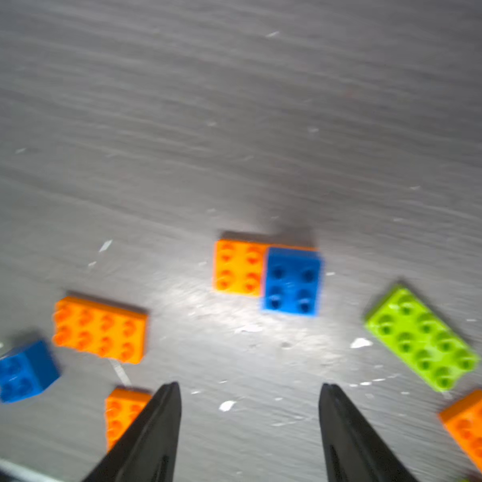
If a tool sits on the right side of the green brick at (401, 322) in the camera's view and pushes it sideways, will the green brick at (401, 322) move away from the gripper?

no

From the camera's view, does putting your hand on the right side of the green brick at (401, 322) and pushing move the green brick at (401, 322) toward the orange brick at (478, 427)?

no

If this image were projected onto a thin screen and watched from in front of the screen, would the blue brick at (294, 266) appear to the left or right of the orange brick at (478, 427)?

left

